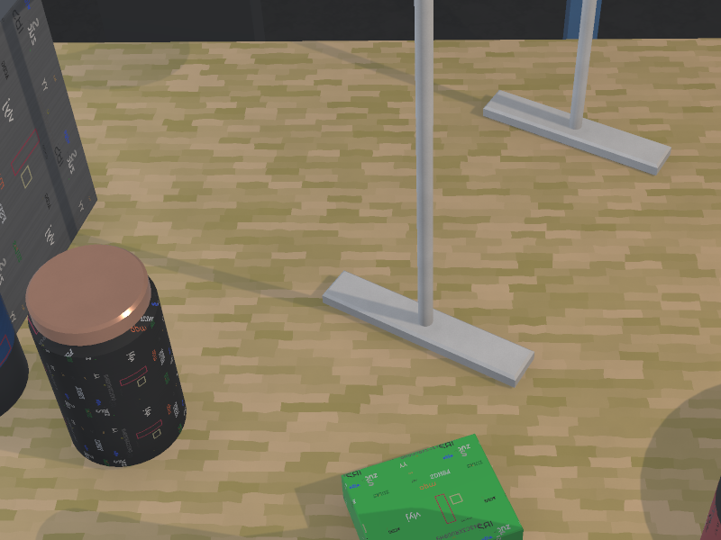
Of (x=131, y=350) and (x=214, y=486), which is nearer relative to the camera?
(x=131, y=350)

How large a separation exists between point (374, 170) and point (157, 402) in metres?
0.318

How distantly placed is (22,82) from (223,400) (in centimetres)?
26.5

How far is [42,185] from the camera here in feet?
2.842

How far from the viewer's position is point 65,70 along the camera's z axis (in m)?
1.090

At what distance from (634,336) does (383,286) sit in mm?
189

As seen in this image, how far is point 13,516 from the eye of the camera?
0.754 metres

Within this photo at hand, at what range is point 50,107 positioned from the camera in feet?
2.821

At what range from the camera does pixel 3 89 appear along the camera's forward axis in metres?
0.791

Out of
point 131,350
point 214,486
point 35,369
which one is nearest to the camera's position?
point 131,350

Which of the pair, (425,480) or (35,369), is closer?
(425,480)

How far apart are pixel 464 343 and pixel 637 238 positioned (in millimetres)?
181

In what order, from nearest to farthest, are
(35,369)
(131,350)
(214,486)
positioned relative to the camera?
(131,350)
(214,486)
(35,369)

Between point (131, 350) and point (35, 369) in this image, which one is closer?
point (131, 350)

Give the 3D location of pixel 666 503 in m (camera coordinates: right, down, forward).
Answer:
(0.195, 0.149, 0.739)

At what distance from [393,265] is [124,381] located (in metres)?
0.261

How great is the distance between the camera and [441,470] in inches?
28.79

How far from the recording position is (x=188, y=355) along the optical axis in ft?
2.760

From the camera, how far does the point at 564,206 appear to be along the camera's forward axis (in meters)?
0.932

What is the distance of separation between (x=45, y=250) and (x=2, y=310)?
11.1 cm

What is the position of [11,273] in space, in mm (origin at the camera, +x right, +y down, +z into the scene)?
(-253, 2, 841)

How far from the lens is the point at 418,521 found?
0.706 metres

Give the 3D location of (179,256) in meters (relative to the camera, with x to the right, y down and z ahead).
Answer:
(-0.142, -0.011, 0.913)
